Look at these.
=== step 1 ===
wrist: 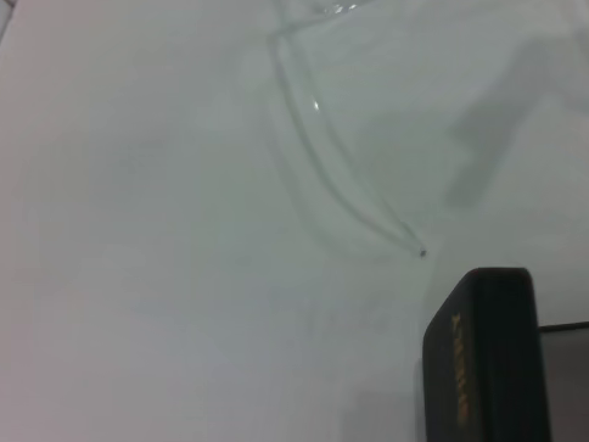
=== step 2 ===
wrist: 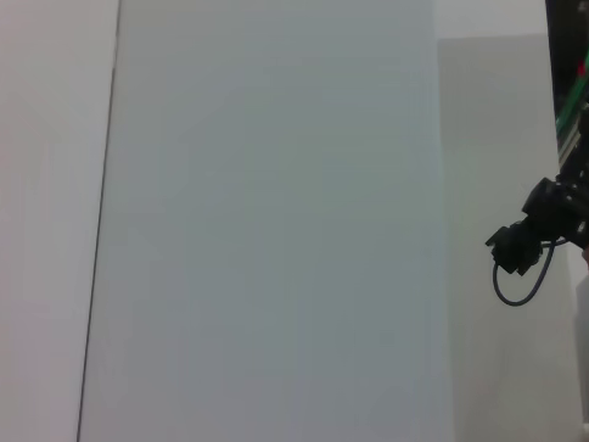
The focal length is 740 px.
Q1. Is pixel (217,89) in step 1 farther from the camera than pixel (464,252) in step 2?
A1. no

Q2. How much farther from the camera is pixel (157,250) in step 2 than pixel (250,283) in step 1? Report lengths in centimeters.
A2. 53.6

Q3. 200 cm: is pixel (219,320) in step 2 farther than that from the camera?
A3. no

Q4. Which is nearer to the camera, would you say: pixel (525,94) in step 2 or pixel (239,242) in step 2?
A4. pixel (239,242) in step 2

